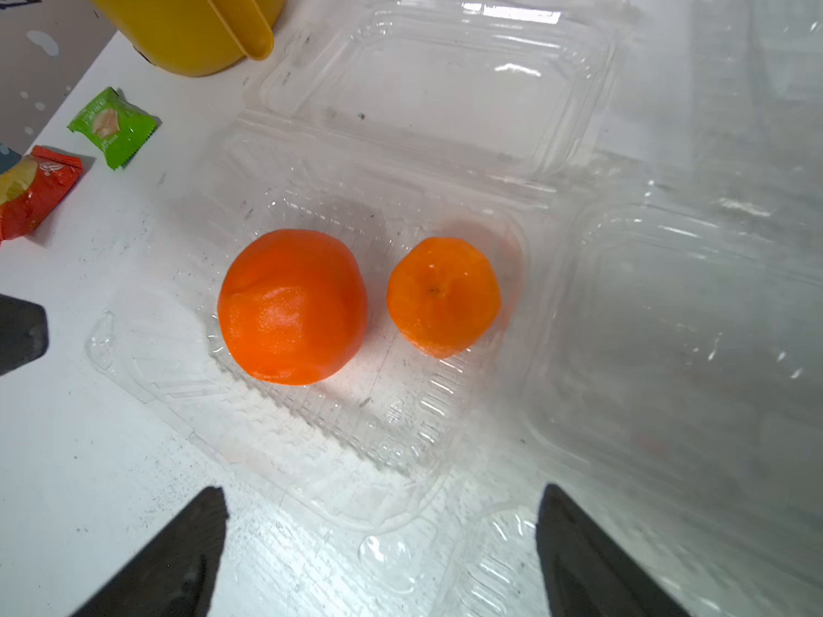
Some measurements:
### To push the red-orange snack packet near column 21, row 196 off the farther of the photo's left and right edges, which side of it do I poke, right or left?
Left.

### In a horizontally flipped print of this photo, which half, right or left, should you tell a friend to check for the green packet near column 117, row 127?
Right.

